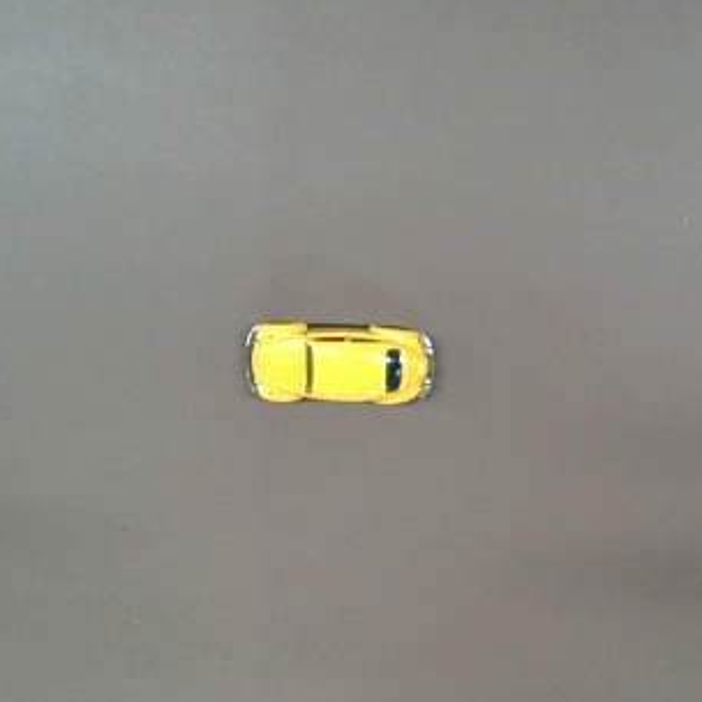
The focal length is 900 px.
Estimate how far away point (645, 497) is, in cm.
57.8
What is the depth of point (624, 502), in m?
0.58
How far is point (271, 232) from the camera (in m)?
0.53
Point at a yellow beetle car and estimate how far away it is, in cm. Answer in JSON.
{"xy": [335, 363], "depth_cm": 51.6}
